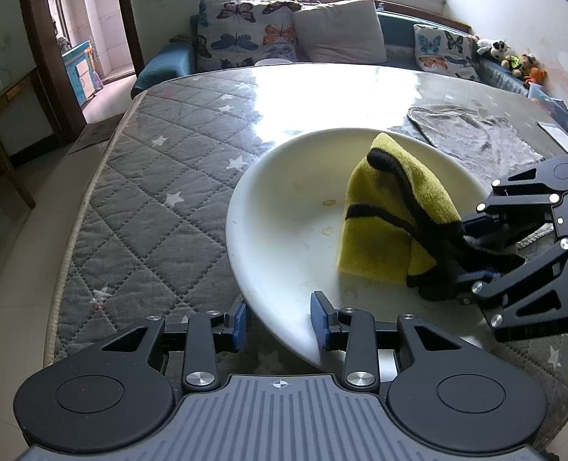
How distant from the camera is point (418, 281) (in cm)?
17.1

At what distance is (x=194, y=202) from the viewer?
0.800ft

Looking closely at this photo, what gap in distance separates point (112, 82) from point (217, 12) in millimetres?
2319

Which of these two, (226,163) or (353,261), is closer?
(353,261)

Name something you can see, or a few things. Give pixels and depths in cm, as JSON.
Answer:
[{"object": "white bowl", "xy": [282, 229], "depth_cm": 20.5}]

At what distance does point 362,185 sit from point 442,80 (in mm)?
565

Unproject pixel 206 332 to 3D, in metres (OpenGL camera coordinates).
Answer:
(-0.027, -0.035, -0.087)

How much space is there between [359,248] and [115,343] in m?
0.153

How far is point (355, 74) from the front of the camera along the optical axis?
1.514 ft

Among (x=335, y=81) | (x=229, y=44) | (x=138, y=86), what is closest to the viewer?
(x=335, y=81)

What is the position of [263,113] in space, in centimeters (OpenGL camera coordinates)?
(-2.9, 16.2, -35.1)

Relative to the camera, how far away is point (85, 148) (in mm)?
1547

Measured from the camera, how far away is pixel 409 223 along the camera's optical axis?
162 millimetres

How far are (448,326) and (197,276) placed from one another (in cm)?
18.8

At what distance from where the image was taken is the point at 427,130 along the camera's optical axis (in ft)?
1.079

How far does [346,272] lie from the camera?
190 mm

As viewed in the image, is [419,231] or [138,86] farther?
[138,86]

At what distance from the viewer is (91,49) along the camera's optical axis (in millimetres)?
2025
